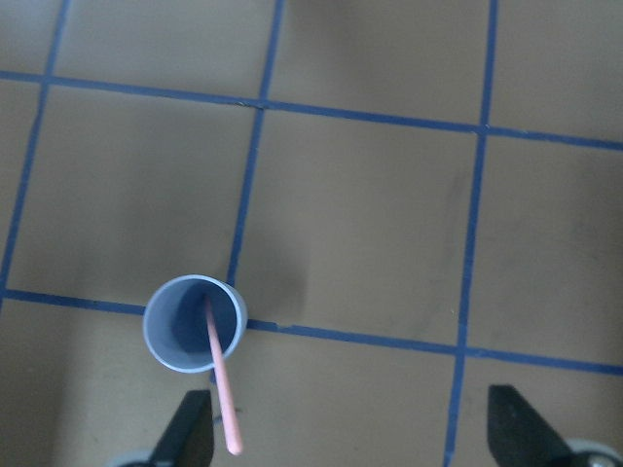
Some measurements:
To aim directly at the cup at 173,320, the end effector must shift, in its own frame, down.
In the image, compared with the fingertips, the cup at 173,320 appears higher.
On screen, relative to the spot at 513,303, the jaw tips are lower.
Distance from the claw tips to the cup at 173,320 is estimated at 296 millimeters.
